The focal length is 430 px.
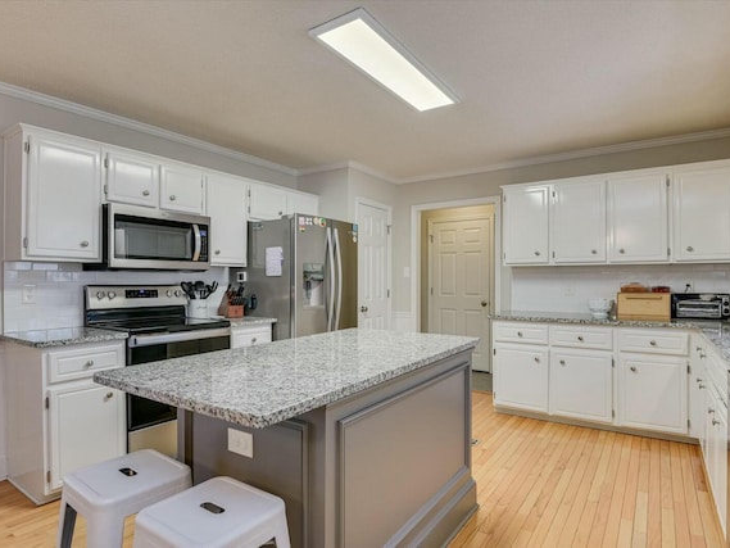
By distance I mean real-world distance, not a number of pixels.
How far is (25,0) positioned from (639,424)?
15.0 feet

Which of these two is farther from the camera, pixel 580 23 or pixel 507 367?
pixel 507 367

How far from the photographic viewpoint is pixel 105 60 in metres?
2.42

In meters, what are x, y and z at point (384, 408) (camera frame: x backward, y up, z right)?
(-1.66, -0.51, 0.07)

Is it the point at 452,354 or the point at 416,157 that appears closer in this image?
the point at 452,354

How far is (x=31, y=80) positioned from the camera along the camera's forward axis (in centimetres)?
264

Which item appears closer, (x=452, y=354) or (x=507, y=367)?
(x=452, y=354)

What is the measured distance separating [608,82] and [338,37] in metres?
1.74

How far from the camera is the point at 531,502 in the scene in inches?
96.1

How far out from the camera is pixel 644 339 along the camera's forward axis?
336cm

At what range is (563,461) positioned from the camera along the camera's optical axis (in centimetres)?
299

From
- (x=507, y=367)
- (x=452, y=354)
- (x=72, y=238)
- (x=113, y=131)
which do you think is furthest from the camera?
(x=507, y=367)

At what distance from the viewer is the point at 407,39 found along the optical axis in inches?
87.7

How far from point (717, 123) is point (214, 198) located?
407cm

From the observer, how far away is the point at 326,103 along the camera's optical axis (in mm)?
3041

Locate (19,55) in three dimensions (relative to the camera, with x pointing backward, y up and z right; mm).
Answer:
(-2356, 1208, -1913)

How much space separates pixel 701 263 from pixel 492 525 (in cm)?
293

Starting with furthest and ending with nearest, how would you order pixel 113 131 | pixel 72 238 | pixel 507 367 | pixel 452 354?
1. pixel 507 367
2. pixel 113 131
3. pixel 72 238
4. pixel 452 354

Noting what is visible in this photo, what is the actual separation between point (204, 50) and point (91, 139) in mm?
1379

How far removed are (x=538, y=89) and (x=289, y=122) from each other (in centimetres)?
181

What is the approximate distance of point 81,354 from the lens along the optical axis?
244 centimetres

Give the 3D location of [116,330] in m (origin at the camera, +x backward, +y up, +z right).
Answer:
(-2.69, -0.36, -1.57)

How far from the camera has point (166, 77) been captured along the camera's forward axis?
8.60 feet
